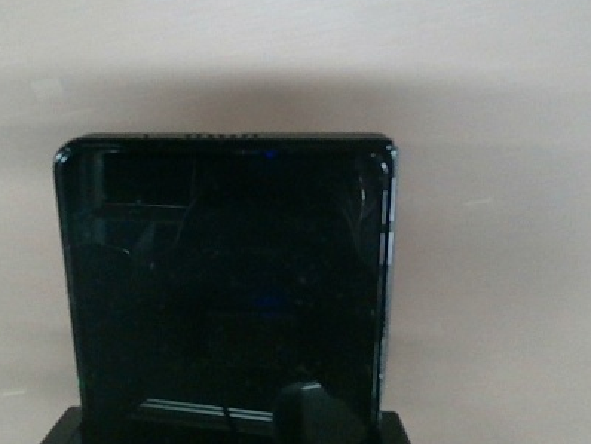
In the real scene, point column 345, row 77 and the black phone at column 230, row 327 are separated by 8.5 cm, point to point.
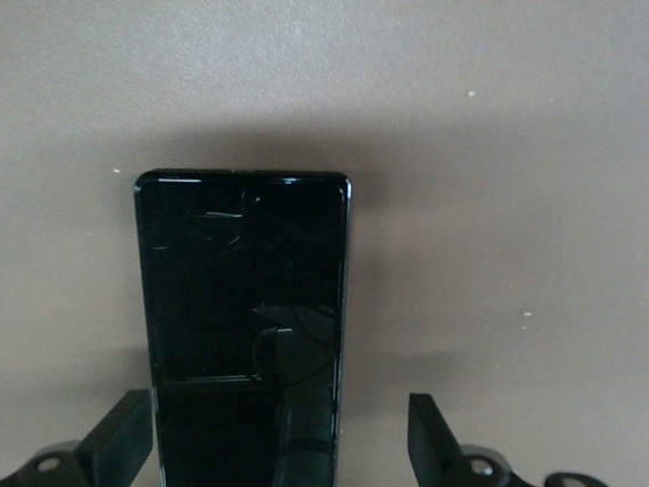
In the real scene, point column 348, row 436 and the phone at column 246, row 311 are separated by 7.8 cm, point to point.
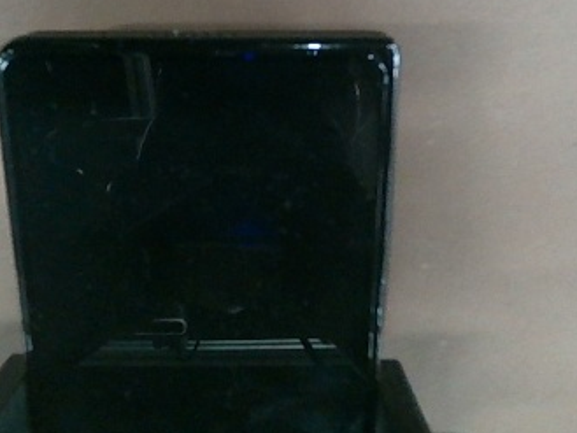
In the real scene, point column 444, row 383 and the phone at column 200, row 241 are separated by 7.5 cm, point to point.
